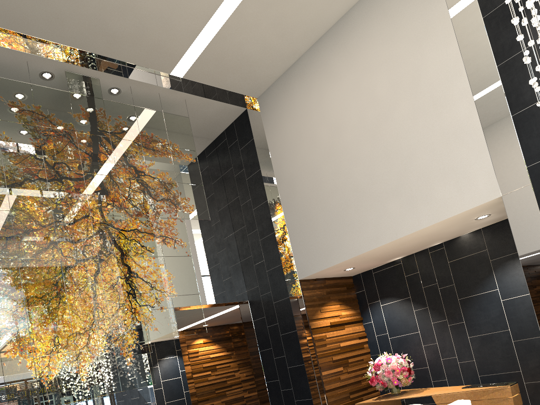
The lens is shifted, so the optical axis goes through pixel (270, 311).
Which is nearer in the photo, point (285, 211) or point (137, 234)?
point (137, 234)

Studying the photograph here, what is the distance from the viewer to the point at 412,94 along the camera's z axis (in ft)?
17.9

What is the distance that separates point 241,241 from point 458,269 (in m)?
3.71

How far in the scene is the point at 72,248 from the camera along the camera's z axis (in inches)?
217

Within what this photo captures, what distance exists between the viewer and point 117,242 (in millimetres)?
5911

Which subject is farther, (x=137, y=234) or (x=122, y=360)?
(x=137, y=234)

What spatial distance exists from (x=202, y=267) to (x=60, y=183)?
2714 mm

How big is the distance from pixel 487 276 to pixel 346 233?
201cm

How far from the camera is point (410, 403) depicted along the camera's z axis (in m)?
7.36

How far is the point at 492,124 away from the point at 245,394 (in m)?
8.18

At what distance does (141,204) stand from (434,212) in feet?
12.6

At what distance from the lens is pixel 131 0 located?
5.15 meters

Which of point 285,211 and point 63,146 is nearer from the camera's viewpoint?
point 63,146

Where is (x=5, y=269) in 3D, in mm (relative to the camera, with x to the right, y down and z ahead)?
(-2917, -469, 5015)

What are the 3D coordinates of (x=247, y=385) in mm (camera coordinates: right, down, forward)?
(-561, 1851, 11376)

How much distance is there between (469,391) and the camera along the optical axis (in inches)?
226

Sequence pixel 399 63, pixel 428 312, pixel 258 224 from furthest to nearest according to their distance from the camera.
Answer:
pixel 258 224, pixel 428 312, pixel 399 63

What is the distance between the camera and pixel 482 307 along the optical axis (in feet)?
20.8

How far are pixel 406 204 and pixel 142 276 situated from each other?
351 centimetres

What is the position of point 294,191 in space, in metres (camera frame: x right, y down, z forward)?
(0.38, -1.88, 7.10)

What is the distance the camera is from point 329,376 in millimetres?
7134

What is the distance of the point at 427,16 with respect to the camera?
5227 mm

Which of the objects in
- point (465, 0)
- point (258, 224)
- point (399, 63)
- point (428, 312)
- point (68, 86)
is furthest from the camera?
point (258, 224)
